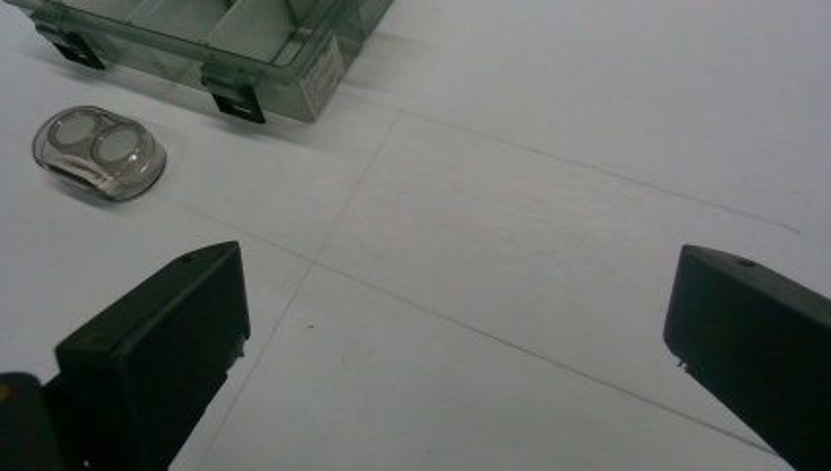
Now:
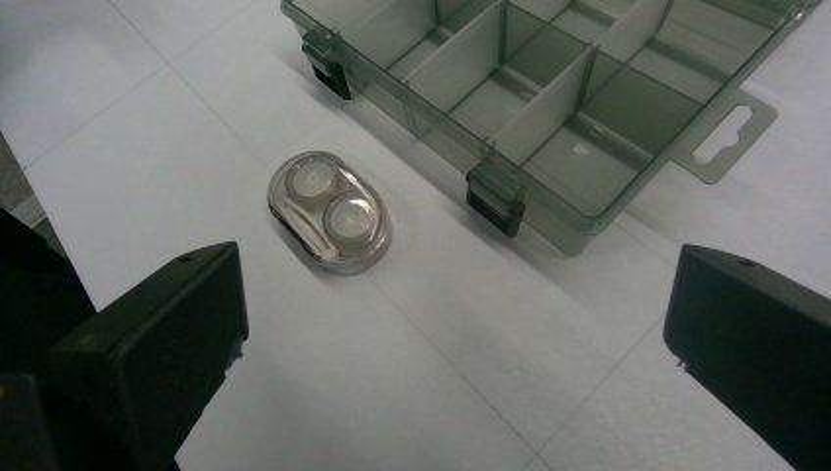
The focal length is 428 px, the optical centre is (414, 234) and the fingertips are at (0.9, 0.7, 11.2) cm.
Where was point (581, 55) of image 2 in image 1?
out of view
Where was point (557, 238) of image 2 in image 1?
[297, 113]
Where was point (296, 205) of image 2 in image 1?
[65, 154]
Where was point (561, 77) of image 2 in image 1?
out of view
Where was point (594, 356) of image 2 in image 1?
[341, 181]
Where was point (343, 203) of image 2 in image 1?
[108, 137]
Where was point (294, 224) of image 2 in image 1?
[66, 167]
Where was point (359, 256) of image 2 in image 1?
[136, 176]
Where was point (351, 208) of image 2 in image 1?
[115, 138]
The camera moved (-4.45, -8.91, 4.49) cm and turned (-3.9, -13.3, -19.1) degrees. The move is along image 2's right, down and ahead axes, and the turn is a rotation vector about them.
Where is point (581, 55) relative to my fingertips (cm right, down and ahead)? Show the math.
Match in image 1: out of view, so can't triangulate
Estimated depth: about 16.9 cm
Right of the camera = (x - centre x) * depth / focal length = (581 - 414) * 16.9 / 428 = 6.6 cm
Down from the camera = (y - centre y) * depth / focal length = (55 - 234) * 16.9 / 428 = -7.1 cm
Offset = (right, down, depth) - fingertips = (6.6, -7.1, 16.9) - (0.9, 0.7, 11.2) = (5.7, -7.8, 5.7) cm
Would closing now pinch that exact spot? no
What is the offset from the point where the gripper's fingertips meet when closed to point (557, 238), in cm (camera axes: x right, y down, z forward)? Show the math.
Match in image 1: (297, 113)
Lens distortion: small
With the camera's turn undone = (297, 113) rotated by (3.9, 13.3, 19.1) degrees = (446, 69)
Parallax in y = 69 - 238 = -169 px
Pixels from centre = 69 - 234 = -165 px
Depth = (focal length * move down - pixels from centre * move ahead) / parallax = (428 * (-8.91) - (-165) * 4.49) / (-169) = (-3813.48 - (-740.85)) / (-169) = -3072.63 / (-169) = 18.2 cm
Right of the camera = (x - centre x) * depth / focal length = (557 - 414) * 18.2 / 428 = 6.1 cm
Down from the camera = (y - centre y) * depth / focal length = (238 - 234) * 18.2 / 428 = 0.2 cm
Offset = (right, down, depth) - fingertips = (6.1, 0.2, 18.2) - (0.9, 0.7, 11.2) = (5.2, -0.5, 7.0) cm
Would closing now pinch that exact spot? no
